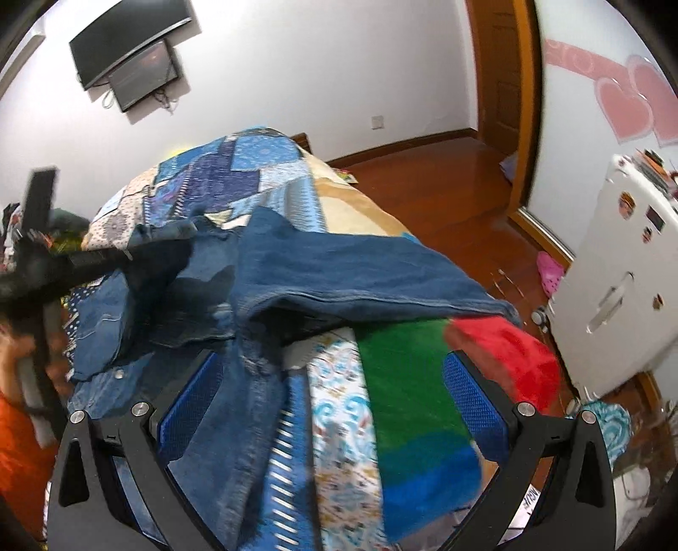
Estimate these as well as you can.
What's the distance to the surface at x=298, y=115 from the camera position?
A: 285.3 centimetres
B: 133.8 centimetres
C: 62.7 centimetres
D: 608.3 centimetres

B

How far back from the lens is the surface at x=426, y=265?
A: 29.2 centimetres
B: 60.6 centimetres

A

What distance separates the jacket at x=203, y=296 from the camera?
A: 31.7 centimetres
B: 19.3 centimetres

A

